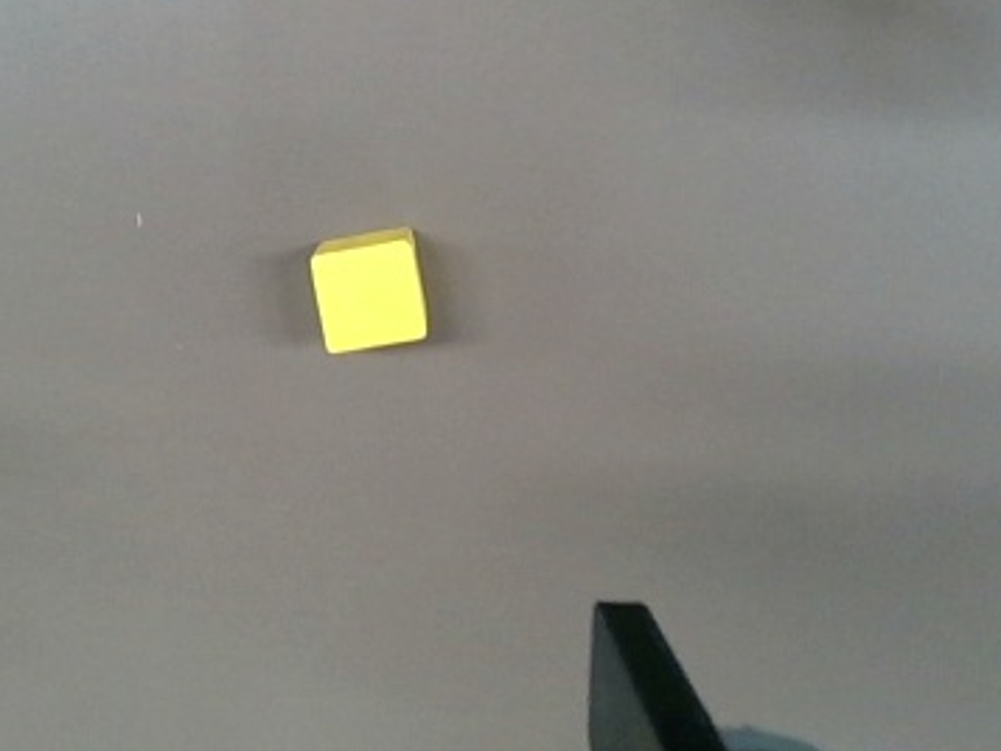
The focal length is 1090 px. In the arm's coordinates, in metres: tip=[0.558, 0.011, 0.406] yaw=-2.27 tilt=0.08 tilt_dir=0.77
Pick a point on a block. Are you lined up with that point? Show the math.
Block: at (368, 292)
Spot straight below the gripper: (382, 276)
Offset right in the picture ≈ -0.007 m
Offset up in the picture ≈ -0.007 m
Picture right, in the arm's axes = (cos(yaw), sin(yaw)) = (cos(-2.27), sin(-2.27)) = (-0.644, -0.765)
Picture up, in the arm's axes = (-sin(yaw), cos(yaw)) = (0.765, -0.644)
Move = offset right * picture right + offset up * picture up = -0.007 * (-0.644, -0.765) + (-0.007) * (0.765, -0.644) = (-0.001, 0.010) m
Goal = tip + move = (0.558, 0.011) + (-0.001, 0.010) = (0.557, 0.021) m
Length of the move = sqrt((-0.001)^2 + 0.010^2) = 0.010 m
Lined up (within 0.02 m)? 0.010 < 0.02, so yes
